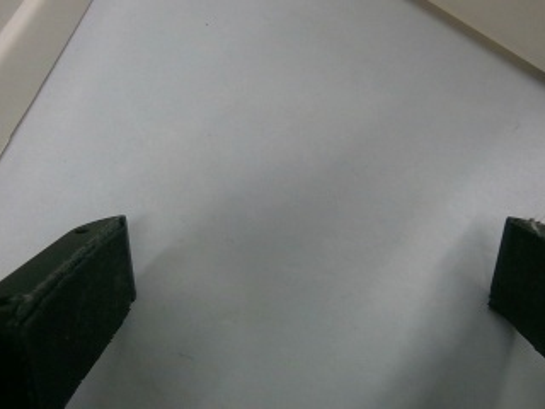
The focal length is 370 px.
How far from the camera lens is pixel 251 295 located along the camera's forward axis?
9.8 centimetres

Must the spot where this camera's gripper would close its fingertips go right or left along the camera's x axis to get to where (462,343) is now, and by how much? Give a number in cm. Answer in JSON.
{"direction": "right", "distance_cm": 3.6}

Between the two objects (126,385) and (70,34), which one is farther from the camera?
(70,34)

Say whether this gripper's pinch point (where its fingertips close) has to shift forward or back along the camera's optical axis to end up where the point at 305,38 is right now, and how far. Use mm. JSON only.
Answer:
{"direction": "forward", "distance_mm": 24}

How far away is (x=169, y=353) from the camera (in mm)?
93

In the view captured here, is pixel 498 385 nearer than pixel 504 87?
Yes

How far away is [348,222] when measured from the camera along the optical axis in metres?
0.106

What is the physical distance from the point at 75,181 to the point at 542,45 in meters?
0.154

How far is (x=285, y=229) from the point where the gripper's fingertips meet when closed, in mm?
11

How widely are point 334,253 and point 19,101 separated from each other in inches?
4.42

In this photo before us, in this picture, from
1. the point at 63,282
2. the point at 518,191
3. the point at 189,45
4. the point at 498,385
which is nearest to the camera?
the point at 63,282

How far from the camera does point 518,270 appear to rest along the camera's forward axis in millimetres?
77

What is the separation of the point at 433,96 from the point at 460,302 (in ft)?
0.228

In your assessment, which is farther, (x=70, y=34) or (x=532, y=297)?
(x=70, y=34)

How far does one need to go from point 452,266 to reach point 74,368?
3.62 inches

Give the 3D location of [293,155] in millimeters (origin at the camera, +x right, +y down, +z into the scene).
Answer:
(7, -15, 116)

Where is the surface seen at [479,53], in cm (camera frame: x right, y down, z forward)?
(7.6, -5.5, 13.3)

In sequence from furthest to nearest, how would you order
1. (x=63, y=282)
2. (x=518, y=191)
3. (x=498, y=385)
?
(x=518, y=191), (x=498, y=385), (x=63, y=282)

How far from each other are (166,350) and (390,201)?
0.074 metres

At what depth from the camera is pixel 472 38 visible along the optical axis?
0.136m

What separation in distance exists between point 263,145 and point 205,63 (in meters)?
0.041

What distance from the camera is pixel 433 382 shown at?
8.8 centimetres

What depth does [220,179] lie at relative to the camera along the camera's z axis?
113mm

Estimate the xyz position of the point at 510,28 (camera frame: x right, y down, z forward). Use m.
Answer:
(0.079, -0.059, 0.121)

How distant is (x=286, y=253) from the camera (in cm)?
10.3

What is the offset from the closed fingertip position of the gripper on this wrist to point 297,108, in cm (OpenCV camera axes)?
(-0.3, -4.0, 1.1)

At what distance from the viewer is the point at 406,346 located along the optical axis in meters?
0.092
